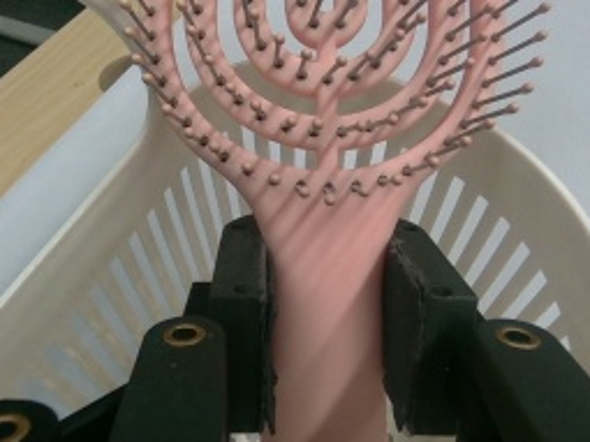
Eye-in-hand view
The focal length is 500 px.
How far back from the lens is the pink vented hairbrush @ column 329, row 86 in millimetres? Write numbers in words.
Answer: seventy-five millimetres
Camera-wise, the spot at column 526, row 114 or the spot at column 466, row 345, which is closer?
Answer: the spot at column 466, row 345
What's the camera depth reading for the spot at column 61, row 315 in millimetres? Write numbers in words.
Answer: one hundred seven millimetres
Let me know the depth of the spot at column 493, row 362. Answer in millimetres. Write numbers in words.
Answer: sixty-five millimetres
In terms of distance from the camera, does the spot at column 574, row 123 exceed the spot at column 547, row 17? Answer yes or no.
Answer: no
